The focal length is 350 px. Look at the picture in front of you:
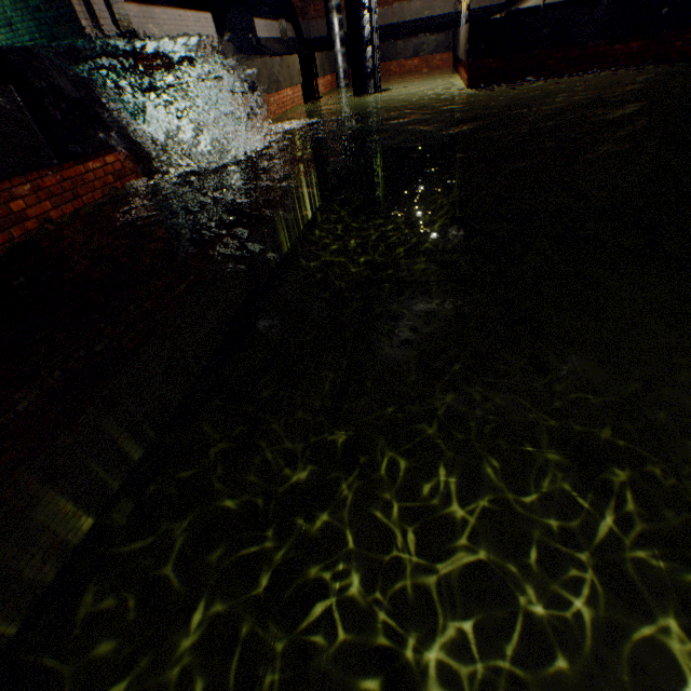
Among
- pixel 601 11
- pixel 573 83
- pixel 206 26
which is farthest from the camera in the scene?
pixel 206 26

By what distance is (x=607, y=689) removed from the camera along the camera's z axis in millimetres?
3467

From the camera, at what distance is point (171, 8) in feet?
27.4

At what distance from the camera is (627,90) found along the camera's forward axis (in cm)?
789

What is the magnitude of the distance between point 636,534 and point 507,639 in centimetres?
214

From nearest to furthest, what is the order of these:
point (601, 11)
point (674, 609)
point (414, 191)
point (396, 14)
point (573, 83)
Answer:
point (674, 609)
point (601, 11)
point (573, 83)
point (414, 191)
point (396, 14)

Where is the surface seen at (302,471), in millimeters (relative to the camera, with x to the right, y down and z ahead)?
(-670, 1975, 5426)

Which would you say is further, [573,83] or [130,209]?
[573,83]

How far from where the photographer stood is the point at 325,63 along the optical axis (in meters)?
12.7

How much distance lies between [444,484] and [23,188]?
6.22m

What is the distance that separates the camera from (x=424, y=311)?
8.70 m

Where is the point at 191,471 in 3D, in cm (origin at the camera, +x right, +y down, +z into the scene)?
(-232, 190, 521)

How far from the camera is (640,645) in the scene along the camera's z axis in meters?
3.66

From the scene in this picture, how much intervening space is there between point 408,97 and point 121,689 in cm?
2119

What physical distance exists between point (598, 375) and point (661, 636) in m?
3.84

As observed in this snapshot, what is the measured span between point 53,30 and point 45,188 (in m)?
6.48

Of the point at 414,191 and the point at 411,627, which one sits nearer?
the point at 411,627

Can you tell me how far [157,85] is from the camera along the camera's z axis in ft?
19.9

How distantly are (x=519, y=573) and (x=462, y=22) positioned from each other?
46.5 feet

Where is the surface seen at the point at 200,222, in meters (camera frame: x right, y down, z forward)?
(-2.72, -2.30, 6.48)

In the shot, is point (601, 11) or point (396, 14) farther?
point (396, 14)

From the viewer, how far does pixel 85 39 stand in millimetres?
6469

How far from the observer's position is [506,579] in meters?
4.27
